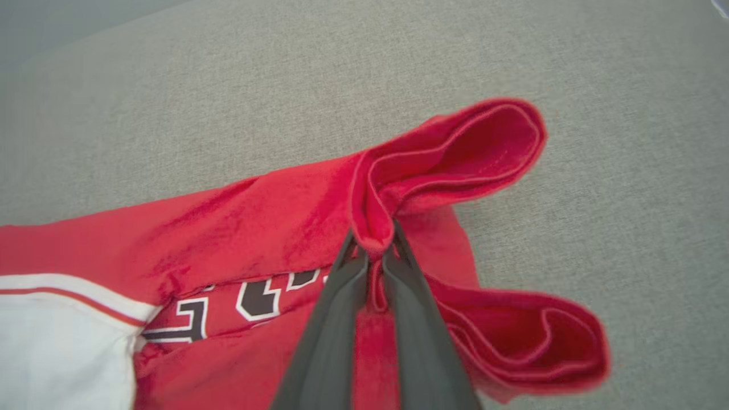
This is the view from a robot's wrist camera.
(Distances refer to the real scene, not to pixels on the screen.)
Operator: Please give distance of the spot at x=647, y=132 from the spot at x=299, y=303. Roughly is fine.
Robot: About 0.24 m, straight-line.
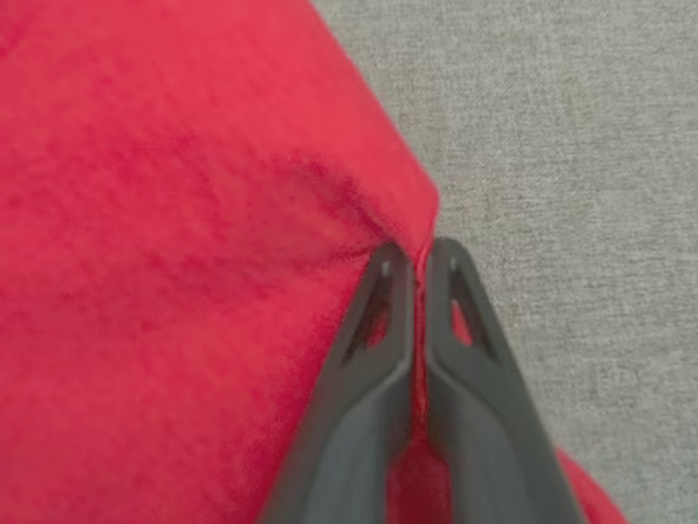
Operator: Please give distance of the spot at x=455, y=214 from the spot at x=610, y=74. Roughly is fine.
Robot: About 0.06 m, straight-line.
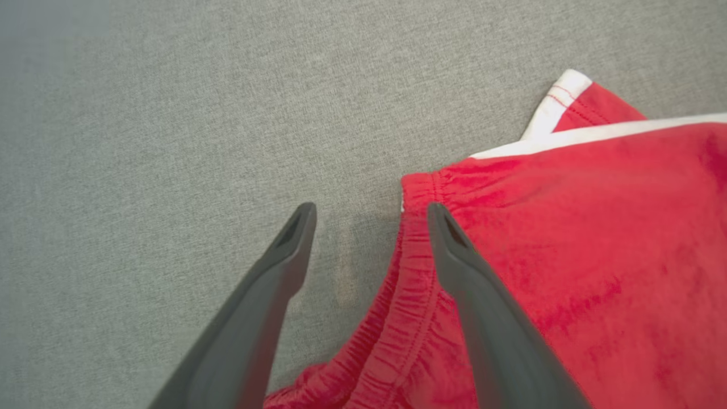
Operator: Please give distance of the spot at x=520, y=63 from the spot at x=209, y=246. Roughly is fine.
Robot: About 0.21 m, straight-line.
